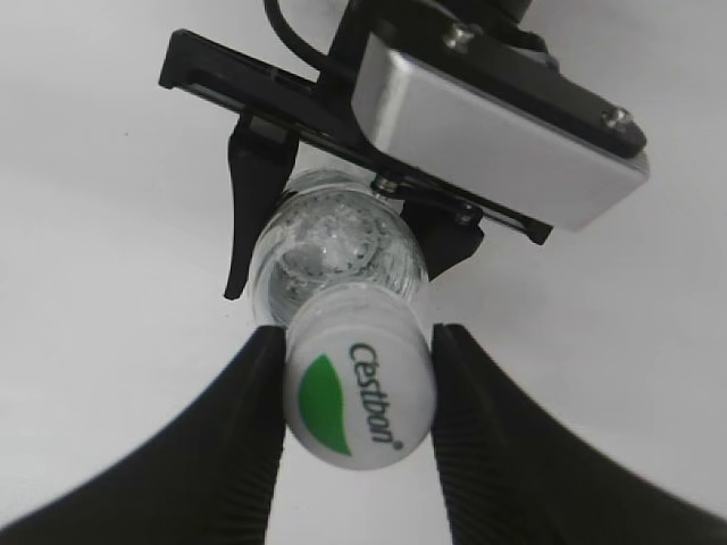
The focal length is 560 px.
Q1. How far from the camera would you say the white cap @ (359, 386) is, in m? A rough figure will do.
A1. 0.11

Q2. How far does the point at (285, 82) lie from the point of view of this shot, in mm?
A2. 197

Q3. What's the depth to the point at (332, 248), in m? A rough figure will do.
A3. 0.17

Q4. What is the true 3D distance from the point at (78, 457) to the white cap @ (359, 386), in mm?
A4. 250

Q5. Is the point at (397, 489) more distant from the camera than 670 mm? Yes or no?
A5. no

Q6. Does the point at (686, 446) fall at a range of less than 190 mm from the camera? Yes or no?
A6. no

